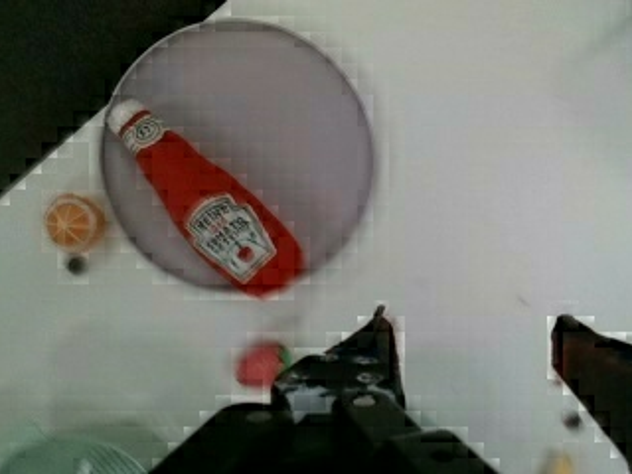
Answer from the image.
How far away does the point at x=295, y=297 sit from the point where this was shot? 0.596 m
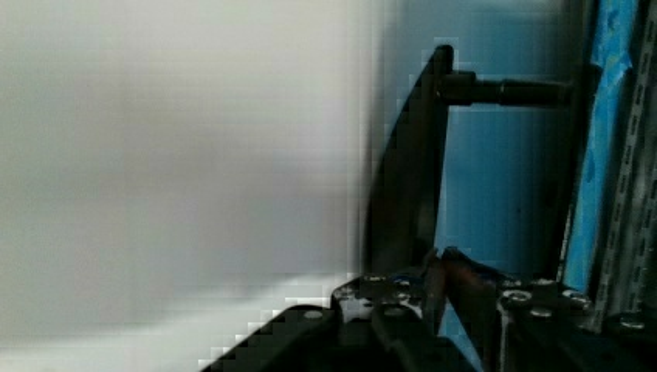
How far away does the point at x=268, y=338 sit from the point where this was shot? 0.098 m
